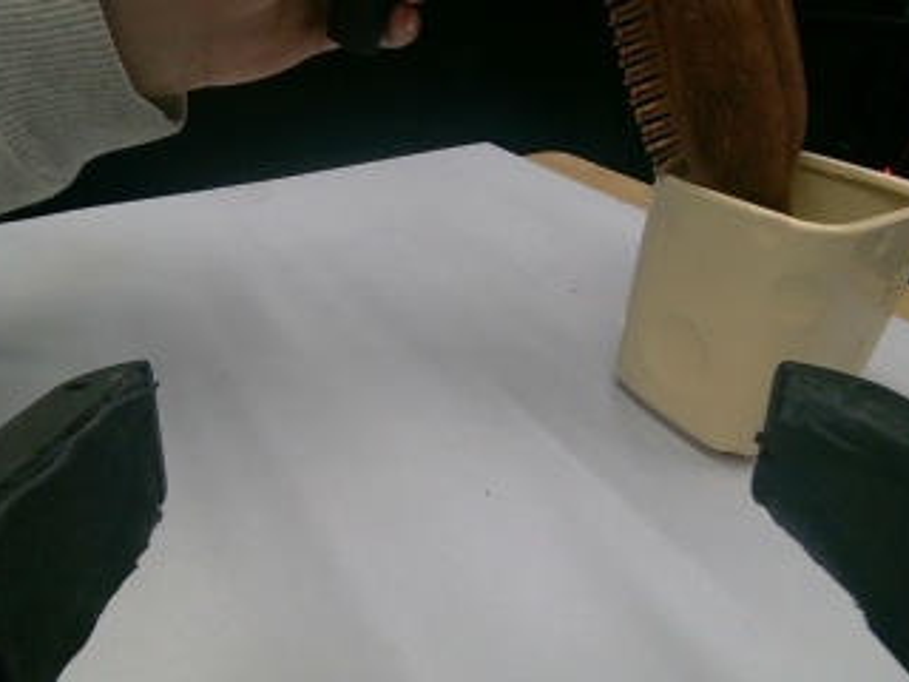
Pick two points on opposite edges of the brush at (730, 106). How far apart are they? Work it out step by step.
True size ≈ 6.9 cm
Endpoints: (634, 106), (805, 106)
Size in the image = 805 - 634 = 171 px
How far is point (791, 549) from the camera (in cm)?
22.6
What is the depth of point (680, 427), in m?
0.283
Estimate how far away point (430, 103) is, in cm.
98.1
